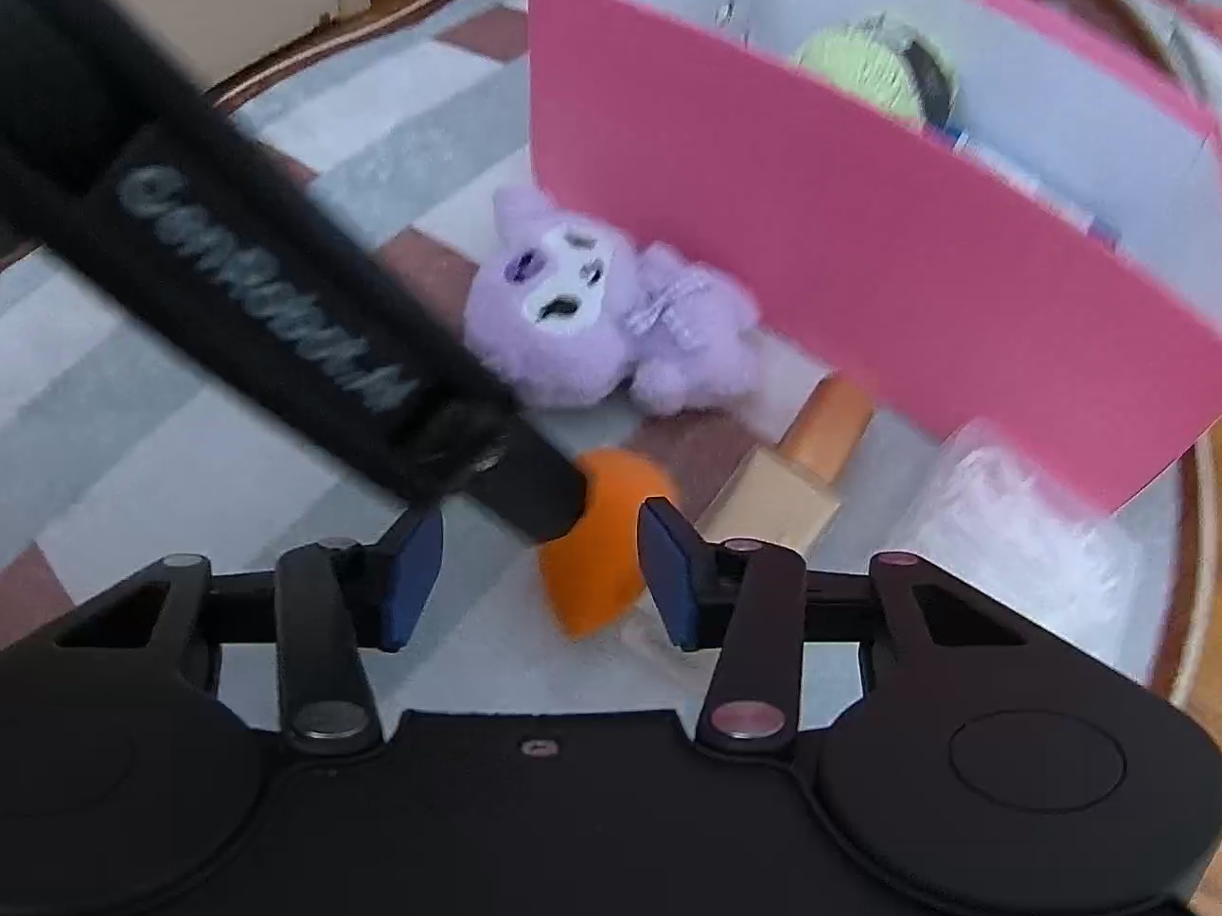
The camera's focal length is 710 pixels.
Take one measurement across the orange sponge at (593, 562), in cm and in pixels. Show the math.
True size ≈ 5.3 cm
Endpoints: (564, 629), (640, 457)
Size in the image = sqrt((640 - 564)^2 + (629 - 457)^2) = 188 px
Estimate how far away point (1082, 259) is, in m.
0.15
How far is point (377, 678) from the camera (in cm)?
18.9
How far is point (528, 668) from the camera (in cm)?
19.1
